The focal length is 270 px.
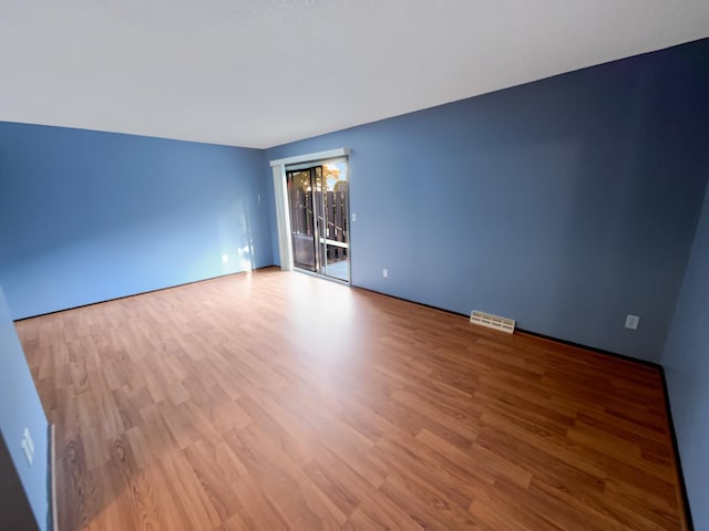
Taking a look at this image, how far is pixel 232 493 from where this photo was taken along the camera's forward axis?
131cm

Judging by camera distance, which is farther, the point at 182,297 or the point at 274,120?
the point at 182,297

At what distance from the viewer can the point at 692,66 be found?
1.80 meters

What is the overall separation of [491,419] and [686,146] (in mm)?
2282

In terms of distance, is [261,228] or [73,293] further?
[261,228]

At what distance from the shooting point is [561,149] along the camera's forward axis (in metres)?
2.33

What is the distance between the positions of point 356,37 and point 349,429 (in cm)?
238

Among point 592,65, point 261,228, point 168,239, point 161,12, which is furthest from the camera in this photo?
point 261,228

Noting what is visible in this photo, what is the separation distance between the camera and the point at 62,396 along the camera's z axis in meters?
2.01

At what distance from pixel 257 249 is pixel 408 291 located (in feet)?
11.2

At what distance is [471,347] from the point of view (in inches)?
99.1

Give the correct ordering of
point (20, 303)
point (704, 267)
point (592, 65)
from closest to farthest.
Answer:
point (704, 267), point (592, 65), point (20, 303)

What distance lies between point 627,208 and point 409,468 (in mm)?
2457

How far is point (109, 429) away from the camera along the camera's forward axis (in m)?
1.70

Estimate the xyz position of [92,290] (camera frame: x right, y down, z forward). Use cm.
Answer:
(-365, 35, 381)

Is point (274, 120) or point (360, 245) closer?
point (274, 120)

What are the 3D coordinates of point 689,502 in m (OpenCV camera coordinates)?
(1.47, 1.04, 1.20)

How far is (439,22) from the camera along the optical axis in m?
1.53

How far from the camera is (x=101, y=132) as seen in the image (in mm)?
3615

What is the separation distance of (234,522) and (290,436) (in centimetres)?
47

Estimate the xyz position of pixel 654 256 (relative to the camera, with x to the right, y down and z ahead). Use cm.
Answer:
(224, -7, 204)

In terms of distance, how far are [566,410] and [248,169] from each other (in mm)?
5568

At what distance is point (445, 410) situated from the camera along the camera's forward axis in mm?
1787
